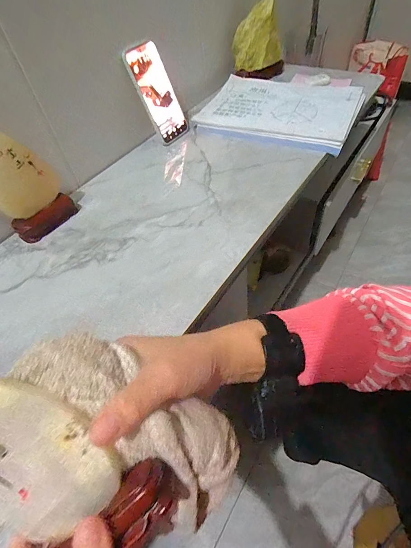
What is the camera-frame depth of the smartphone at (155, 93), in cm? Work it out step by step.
Edge pixels: (135, 45), (176, 139)
Physical span across the view ≈ 19.2 cm
Apparent span = sqrt((176 - 135)^2 + (139 - 45)^2) = 103 px
Focal length ≈ 310 px
Depth = focal length * physical span / apparent span = 310 * 19.2 / 103 = 57.8 cm
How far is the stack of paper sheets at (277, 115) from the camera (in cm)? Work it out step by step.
Edge pixels: (215, 95), (353, 124)
Physical span across the view ≈ 29.0 cm
Apparent span = sqrt((353 - 215)^2 + (124 - 95)^2) = 141 px
Depth = focal length * physical span / apparent span = 310 * 29.0 / 141 = 63.8 cm
